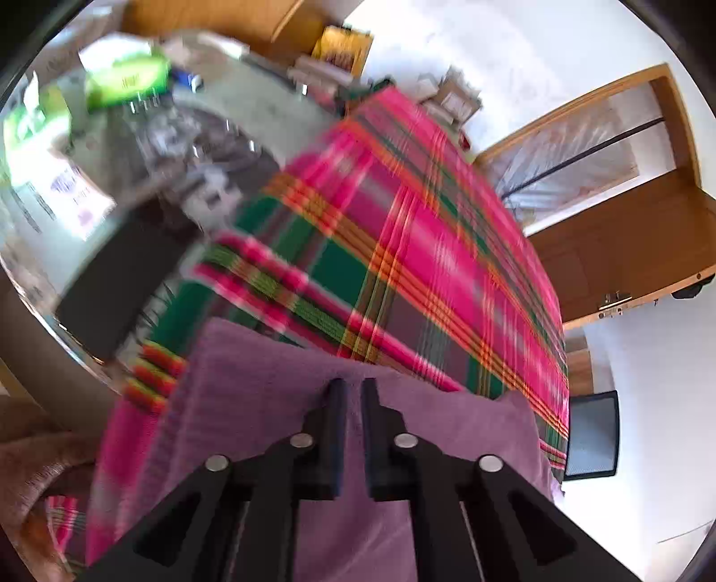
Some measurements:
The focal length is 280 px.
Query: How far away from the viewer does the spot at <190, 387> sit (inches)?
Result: About 3.5 inches
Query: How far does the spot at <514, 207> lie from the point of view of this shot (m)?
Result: About 1.576 metres
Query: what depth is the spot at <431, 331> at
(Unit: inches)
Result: About 8.7 inches
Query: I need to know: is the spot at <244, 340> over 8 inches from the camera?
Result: No
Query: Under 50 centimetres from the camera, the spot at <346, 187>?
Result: Yes
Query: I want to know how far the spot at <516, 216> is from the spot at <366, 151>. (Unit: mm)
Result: About 1881 millimetres
